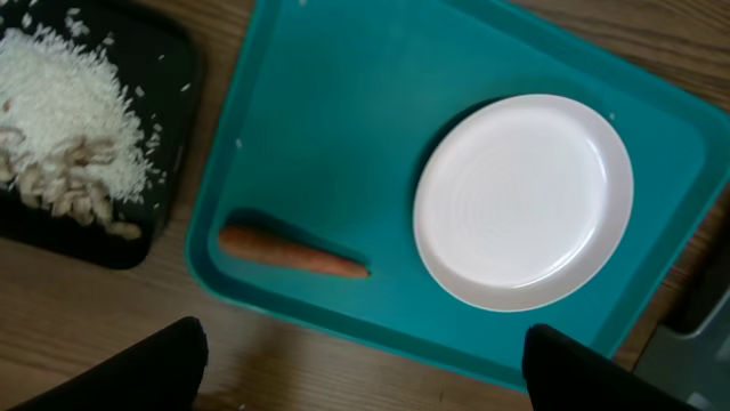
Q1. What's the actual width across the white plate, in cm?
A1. 18.9 centimeters

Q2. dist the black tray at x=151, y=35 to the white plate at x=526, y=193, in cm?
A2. 31.9 centimeters

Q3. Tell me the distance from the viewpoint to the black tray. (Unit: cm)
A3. 26.7 centimeters

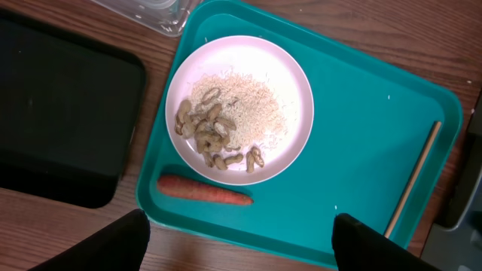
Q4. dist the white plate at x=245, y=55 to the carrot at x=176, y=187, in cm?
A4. 18.6 centimeters

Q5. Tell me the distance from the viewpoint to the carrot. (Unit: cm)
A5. 30.5 centimeters

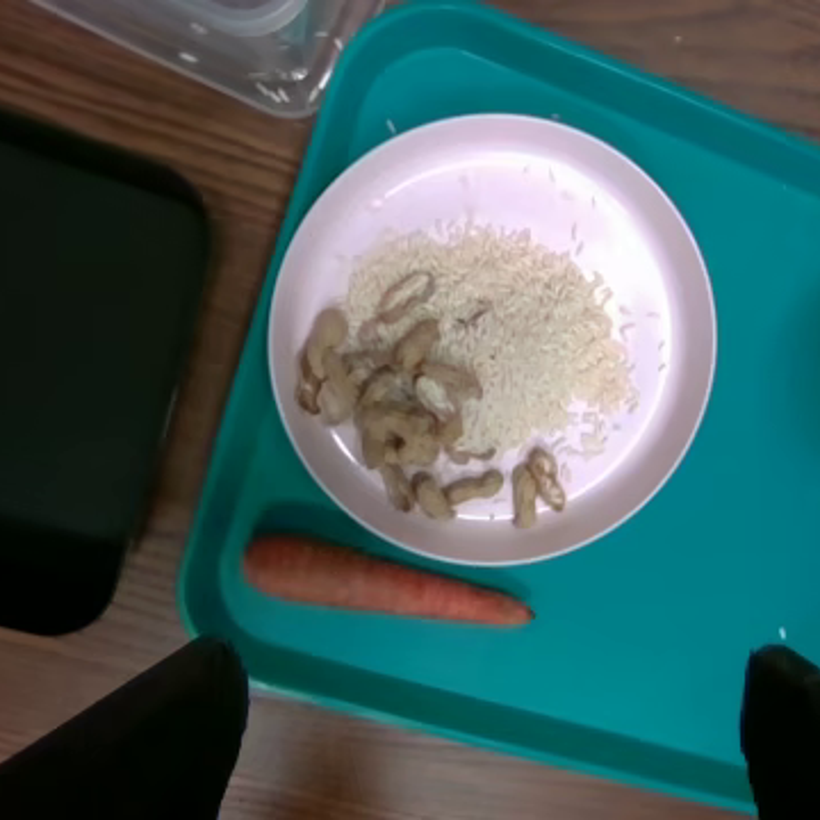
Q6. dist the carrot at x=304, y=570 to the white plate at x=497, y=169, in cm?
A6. 18.5 centimeters

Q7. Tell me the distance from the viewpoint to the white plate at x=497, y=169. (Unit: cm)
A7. 30.8 centimeters

